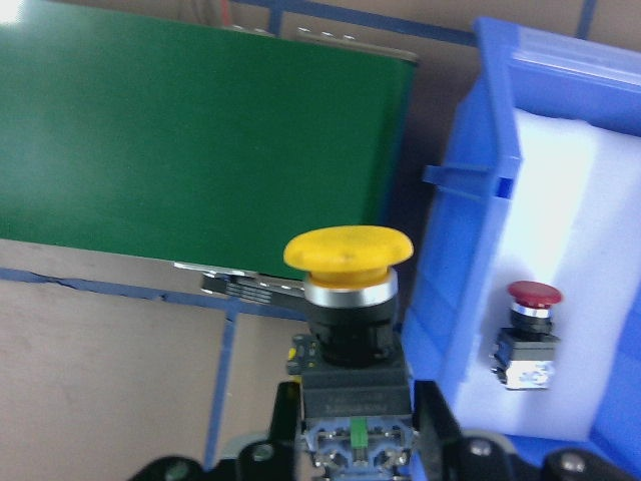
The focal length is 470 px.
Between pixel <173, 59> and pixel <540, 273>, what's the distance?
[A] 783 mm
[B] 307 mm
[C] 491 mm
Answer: [B] 307 mm
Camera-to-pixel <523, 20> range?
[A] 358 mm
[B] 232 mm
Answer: [A] 358 mm
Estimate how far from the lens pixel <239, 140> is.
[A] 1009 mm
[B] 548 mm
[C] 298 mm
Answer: [C] 298 mm
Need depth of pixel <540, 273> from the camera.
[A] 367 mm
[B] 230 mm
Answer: [A] 367 mm
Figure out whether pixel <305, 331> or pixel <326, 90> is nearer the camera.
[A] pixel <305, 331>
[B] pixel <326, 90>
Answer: [B] pixel <326, 90>
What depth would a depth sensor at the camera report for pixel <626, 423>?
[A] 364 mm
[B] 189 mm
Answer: [A] 364 mm
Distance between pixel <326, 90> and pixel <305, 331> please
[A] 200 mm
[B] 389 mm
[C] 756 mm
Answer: [A] 200 mm
